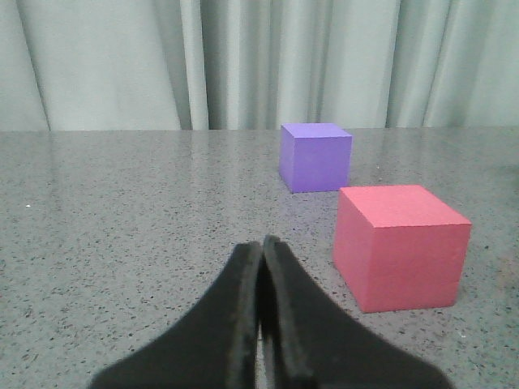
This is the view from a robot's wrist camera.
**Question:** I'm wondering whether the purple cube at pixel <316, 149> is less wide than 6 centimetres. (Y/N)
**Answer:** N.

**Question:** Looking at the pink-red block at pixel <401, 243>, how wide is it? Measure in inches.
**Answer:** 3.3 inches.

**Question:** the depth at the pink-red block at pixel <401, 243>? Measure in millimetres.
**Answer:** 227 millimetres.

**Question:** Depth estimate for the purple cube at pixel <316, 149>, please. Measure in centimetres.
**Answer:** 39.8 centimetres.

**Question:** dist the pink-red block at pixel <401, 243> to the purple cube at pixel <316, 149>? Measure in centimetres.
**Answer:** 18.5 centimetres.

